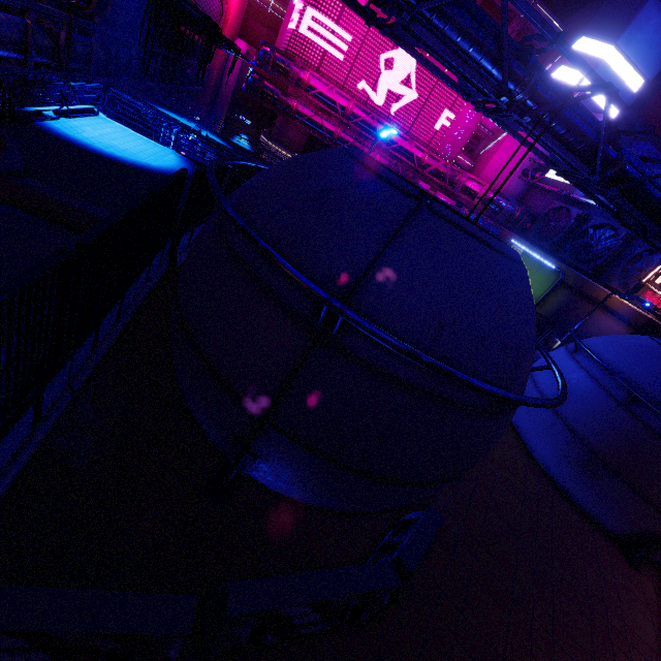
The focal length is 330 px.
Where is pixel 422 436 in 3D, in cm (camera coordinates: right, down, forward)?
(127, 146, 455)

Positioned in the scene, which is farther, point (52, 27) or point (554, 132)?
point (52, 27)

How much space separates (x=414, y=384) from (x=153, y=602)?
3609mm

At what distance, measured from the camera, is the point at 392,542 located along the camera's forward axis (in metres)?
5.64

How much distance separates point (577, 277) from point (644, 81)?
2576 cm

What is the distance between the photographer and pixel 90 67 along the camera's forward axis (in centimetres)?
1666

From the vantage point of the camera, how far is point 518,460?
10.8m

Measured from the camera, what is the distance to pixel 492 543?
24.1 feet

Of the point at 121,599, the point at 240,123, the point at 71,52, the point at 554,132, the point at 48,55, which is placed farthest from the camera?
the point at 240,123

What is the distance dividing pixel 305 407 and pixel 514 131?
14822 millimetres

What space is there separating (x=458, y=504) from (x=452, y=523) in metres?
0.63

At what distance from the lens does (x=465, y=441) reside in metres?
4.91

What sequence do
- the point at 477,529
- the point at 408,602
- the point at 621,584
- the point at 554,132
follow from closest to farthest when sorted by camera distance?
the point at 408,602 < the point at 477,529 < the point at 621,584 < the point at 554,132

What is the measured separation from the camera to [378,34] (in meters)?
32.1

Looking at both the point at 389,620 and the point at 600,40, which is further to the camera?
the point at 600,40

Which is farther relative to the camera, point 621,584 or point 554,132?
point 554,132

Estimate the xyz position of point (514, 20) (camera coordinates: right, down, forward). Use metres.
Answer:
(18.77, -31.61, 33.66)

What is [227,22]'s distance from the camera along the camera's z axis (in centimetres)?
3712

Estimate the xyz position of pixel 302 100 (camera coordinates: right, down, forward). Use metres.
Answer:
(-2.84, -22.95, 33.00)

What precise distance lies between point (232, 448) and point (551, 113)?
553 inches

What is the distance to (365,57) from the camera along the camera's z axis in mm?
32938

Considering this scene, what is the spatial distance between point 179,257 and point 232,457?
256 inches

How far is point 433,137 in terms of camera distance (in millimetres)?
37688
